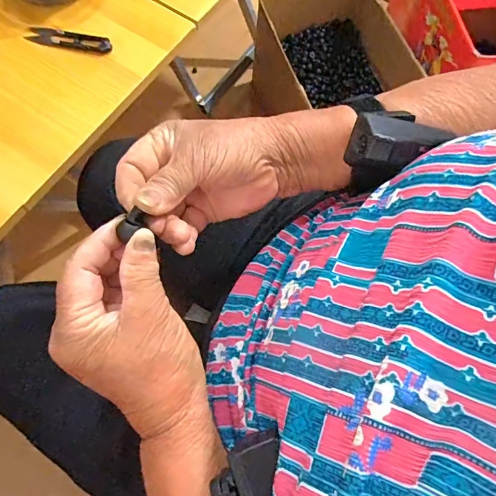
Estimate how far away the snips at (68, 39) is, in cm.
47.3
